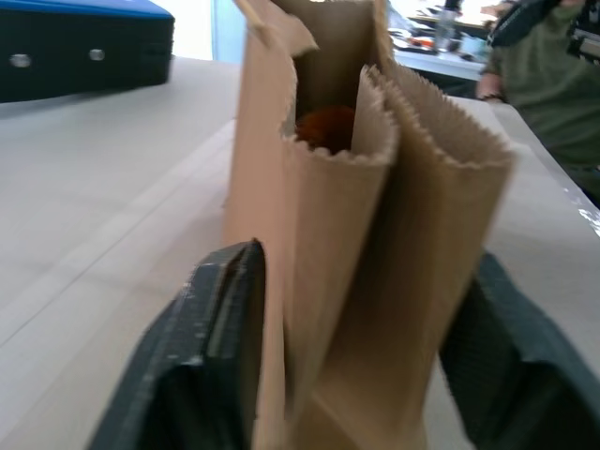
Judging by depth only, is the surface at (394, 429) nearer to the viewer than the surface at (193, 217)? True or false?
True

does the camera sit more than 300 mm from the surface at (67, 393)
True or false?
False

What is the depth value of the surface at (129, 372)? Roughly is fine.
62 mm

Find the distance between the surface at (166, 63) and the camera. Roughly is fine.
552 mm

